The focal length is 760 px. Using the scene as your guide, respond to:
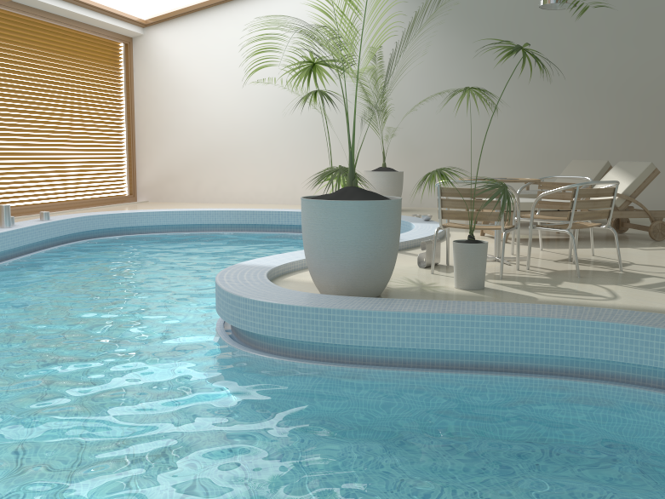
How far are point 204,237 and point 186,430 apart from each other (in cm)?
760

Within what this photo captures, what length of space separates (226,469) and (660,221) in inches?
261

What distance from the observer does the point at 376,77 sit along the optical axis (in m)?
12.4

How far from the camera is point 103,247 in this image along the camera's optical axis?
9575mm

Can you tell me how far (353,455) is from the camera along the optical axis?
301 centimetres

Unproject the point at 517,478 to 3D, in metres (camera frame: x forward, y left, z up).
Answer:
(2.77, -0.68, -0.85)

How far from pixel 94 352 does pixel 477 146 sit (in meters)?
9.38

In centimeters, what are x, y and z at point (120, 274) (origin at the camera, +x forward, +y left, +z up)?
(746, 206, -24)

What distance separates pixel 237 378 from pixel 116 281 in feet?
11.2

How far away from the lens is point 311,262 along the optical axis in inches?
190

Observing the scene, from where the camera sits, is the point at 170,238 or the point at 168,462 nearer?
the point at 168,462

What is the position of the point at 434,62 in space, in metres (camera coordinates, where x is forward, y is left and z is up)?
(12.76, -1.74, 3.18)

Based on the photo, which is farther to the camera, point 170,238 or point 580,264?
point 170,238

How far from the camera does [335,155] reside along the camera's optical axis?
13.4 m

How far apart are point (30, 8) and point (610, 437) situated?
10.6 m

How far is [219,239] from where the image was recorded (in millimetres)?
10432

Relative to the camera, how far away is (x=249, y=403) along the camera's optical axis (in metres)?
3.64

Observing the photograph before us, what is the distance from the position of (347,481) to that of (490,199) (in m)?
2.52

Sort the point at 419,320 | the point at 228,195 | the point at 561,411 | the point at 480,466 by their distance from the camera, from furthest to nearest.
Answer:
the point at 228,195 > the point at 419,320 > the point at 561,411 > the point at 480,466

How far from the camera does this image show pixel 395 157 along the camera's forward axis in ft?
43.0

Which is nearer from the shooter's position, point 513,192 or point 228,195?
point 513,192

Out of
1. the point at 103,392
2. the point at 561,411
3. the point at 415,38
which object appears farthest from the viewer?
the point at 415,38

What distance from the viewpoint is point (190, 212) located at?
1124 centimetres
